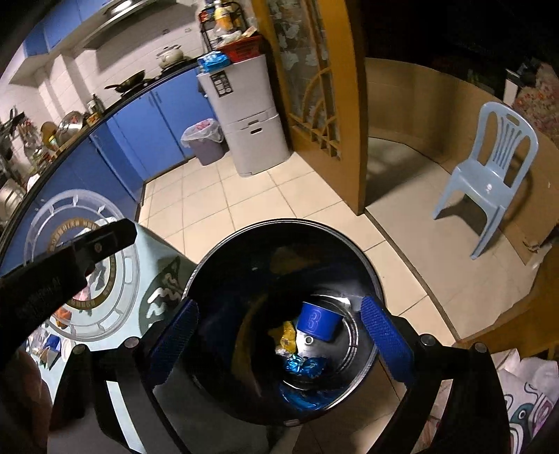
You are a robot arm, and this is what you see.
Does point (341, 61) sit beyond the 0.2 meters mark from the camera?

Yes

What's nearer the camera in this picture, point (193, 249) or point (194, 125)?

Point (193, 249)

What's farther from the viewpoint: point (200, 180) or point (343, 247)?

Point (200, 180)

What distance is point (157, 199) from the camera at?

About 1.42 meters

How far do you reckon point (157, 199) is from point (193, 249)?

About 0.72 meters

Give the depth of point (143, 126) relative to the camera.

About 1.26 meters

